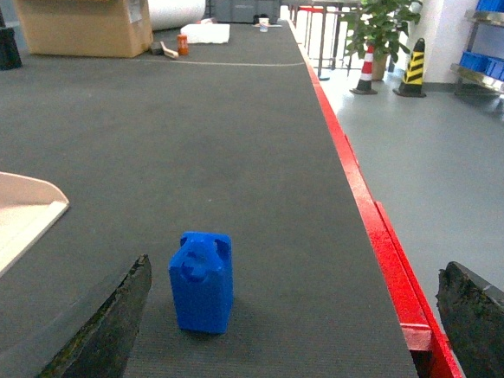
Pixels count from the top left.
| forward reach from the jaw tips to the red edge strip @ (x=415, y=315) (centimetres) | 15.1 |
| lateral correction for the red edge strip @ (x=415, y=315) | right |
